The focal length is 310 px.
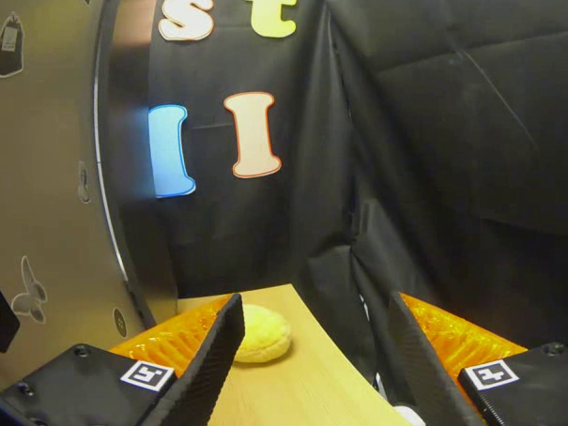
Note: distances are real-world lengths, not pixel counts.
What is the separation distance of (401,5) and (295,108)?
528 millimetres

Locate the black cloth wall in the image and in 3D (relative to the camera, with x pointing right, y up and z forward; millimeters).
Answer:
[540, 110], at (398, 166, 310)

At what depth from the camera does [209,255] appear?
0.973 meters

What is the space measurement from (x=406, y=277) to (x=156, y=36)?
3.849 feet

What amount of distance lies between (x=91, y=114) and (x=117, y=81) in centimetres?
8.9

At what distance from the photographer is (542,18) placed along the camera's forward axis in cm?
22.4

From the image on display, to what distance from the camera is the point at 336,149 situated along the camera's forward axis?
0.961 m

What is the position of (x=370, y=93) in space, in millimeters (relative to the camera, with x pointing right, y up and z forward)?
(248, 391, 775)

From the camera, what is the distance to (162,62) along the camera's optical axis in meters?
0.774

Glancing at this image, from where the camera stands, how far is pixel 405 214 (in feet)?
2.613

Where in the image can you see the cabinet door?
[33, 185]

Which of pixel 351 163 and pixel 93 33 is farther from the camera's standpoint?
pixel 351 163

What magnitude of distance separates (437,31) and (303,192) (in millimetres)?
716

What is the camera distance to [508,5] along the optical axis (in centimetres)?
26.8

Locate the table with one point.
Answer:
[296, 410]

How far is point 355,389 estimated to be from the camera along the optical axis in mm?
471

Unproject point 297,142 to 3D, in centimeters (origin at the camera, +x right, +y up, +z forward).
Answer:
(4.3, 27.1, 98.4)

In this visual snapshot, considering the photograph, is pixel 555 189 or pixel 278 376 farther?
pixel 278 376

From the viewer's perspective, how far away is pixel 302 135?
0.976m

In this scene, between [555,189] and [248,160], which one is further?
[248,160]
